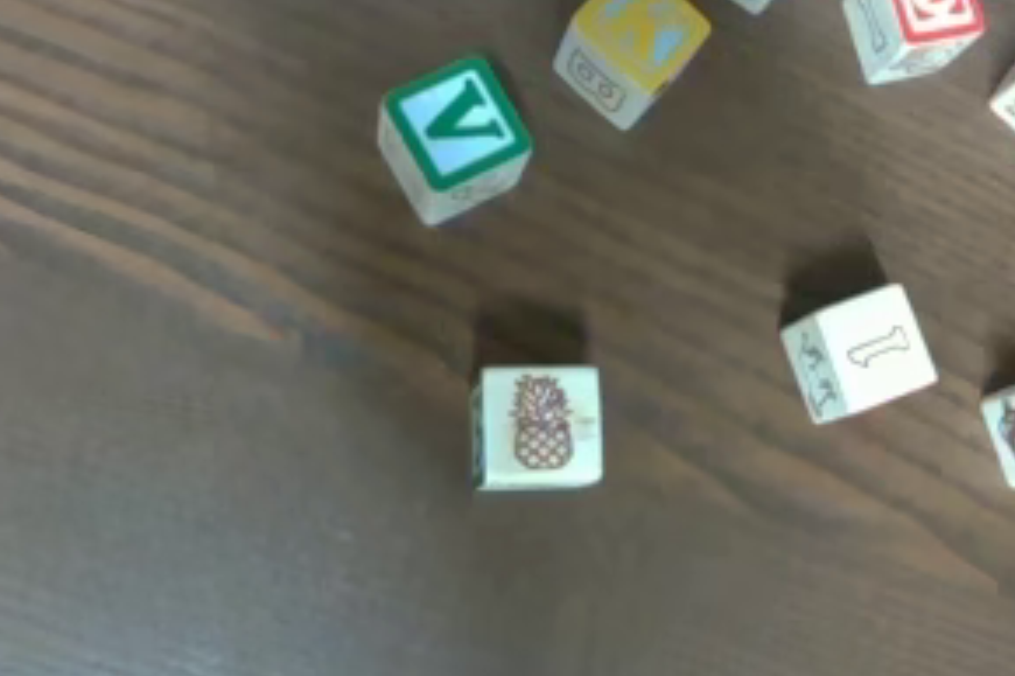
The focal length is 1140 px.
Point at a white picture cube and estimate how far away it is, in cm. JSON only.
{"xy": [859, 355], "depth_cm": 31.8}
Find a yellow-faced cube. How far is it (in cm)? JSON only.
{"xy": [635, 36], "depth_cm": 31.7}
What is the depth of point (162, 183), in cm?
30.4
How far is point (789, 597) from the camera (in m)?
0.332
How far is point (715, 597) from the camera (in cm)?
32.6
